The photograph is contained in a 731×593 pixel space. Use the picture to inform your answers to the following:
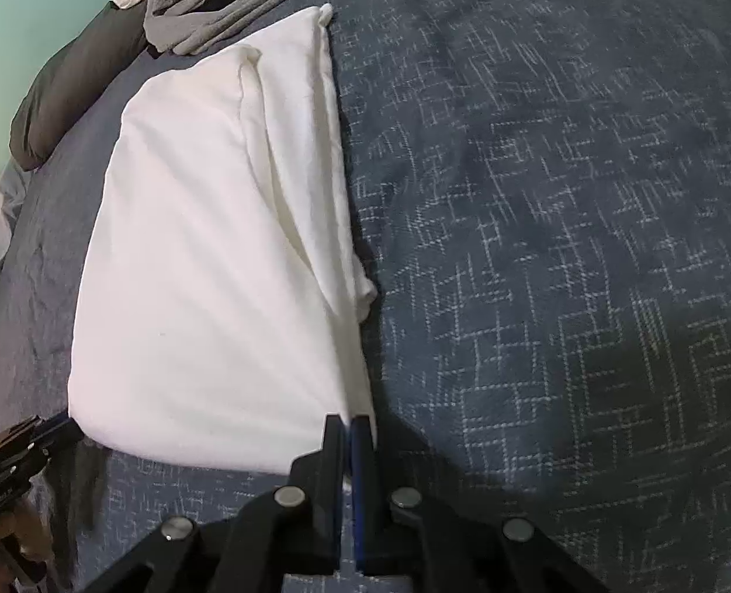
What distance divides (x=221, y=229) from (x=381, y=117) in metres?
0.093

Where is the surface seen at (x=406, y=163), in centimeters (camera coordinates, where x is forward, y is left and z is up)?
(14.3, -1.8, 5.6)

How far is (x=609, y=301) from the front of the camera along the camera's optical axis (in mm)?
92

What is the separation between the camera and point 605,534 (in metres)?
0.068

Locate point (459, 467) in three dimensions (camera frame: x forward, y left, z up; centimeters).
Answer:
(9.7, -2.9, -5.1)

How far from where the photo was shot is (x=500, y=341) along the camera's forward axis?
105mm

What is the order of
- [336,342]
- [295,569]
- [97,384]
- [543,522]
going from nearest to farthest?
[295,569]
[543,522]
[336,342]
[97,384]

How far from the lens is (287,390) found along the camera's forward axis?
122mm

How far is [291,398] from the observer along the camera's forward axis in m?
0.121

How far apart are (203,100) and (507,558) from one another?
27.8 cm

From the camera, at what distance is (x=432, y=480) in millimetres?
100

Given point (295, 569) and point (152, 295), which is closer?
point (295, 569)

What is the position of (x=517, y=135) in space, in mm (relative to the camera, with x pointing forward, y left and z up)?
(124, -61, 66)

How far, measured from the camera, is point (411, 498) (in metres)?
0.071

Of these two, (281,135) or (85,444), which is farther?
(85,444)

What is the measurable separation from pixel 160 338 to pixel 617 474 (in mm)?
191

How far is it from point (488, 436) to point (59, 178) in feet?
2.926

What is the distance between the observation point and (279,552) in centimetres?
5.6

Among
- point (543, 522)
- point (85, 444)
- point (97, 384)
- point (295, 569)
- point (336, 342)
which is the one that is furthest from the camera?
point (85, 444)

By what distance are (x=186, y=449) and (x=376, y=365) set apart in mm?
92

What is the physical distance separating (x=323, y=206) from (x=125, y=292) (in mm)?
129

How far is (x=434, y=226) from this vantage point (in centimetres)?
12.8

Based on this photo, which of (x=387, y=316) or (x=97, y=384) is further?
(x=97, y=384)
